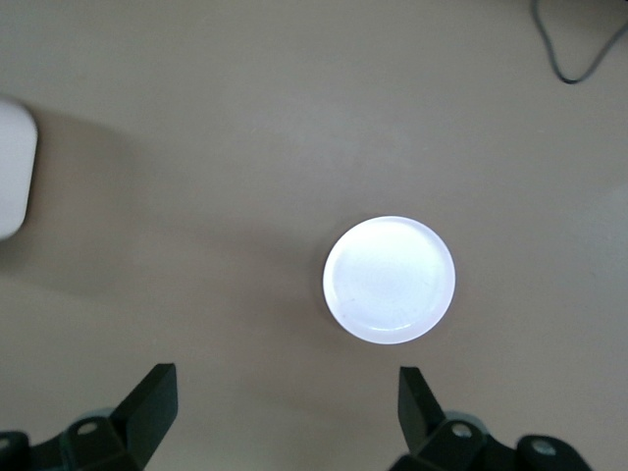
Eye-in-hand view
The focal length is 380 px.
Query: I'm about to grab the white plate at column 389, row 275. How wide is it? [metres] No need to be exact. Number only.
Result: 0.19
